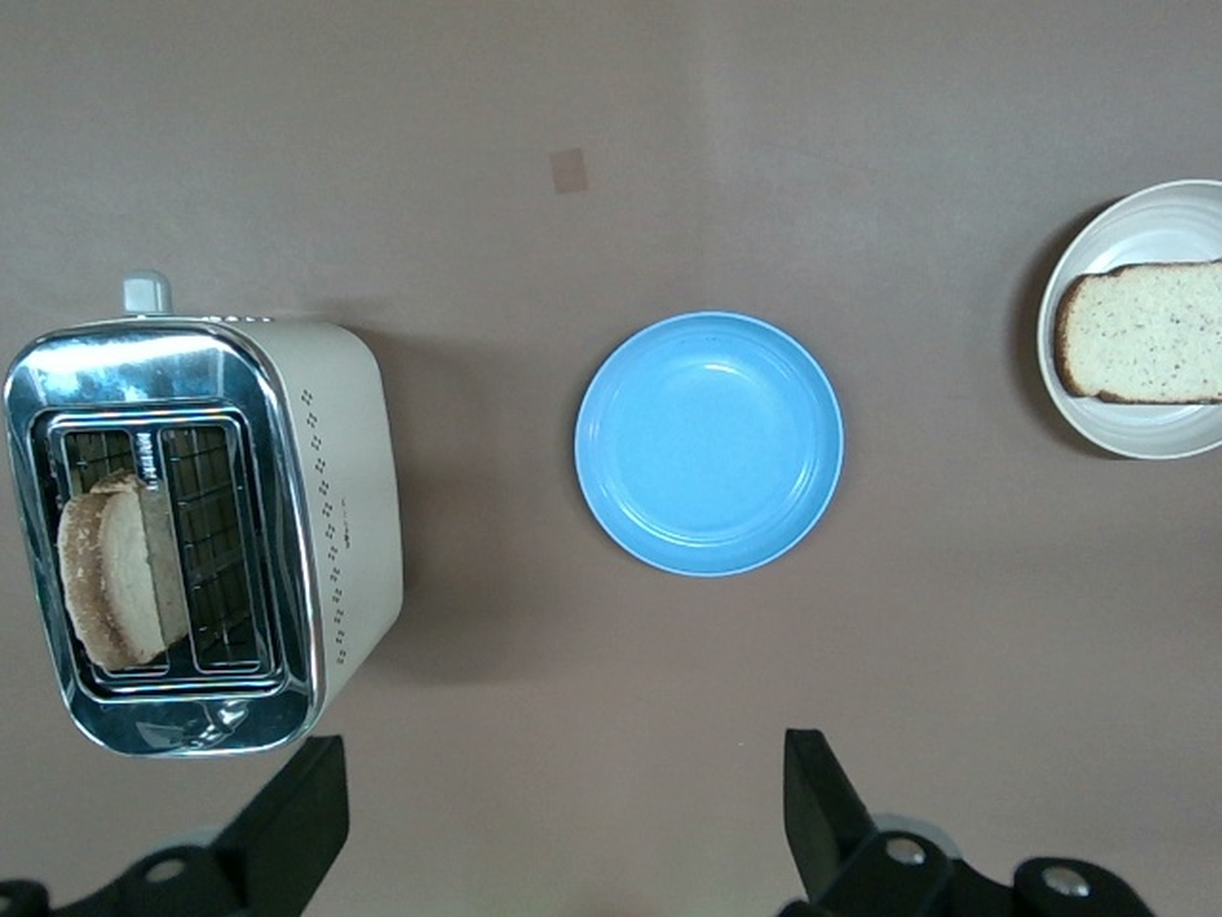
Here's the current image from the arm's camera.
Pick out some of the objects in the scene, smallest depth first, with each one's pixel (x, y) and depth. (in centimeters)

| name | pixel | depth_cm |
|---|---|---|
| bread slice | [117, 549] | 37.3 |
| silver toaster | [266, 446] | 39.3 |
| white plate | [1173, 220] | 53.4 |
| bread slice | [1140, 333] | 53.8 |
| blue plate | [709, 444] | 56.5 |

